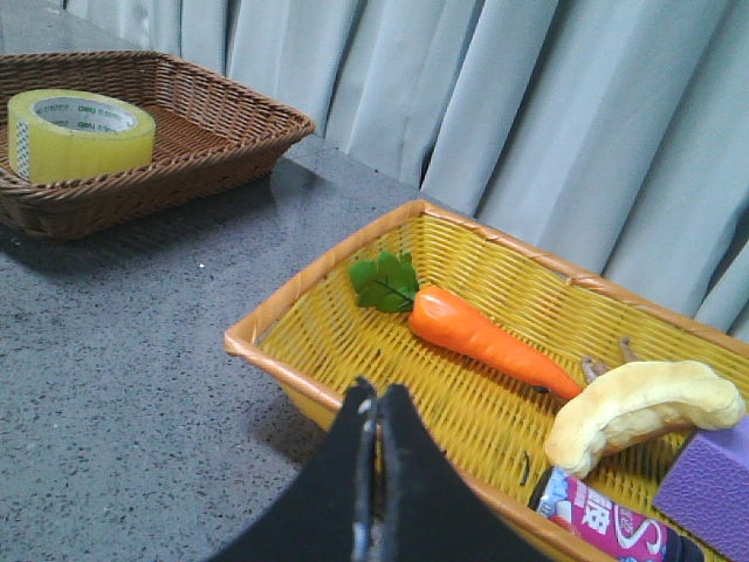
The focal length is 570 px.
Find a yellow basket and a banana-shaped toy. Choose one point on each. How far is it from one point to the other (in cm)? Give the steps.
Yellow basket: pixel (350, 251), depth ≈ 41.2 cm
Banana-shaped toy: pixel (638, 410), depth ≈ 35.8 cm
Gap across the image ≈ 20.7 cm
Depth gap = 41.2 - 35.8 = 5.4 cm
Distance = √(gap across the image² + depth gap²) = √(20.7² + 5.4²) = 21.4 cm
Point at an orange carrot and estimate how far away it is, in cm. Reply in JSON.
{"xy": [486, 338], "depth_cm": 41.5}
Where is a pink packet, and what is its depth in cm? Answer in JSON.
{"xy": [597, 515], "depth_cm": 28.5}
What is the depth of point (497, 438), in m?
0.38
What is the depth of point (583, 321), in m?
0.48
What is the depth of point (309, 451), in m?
0.33
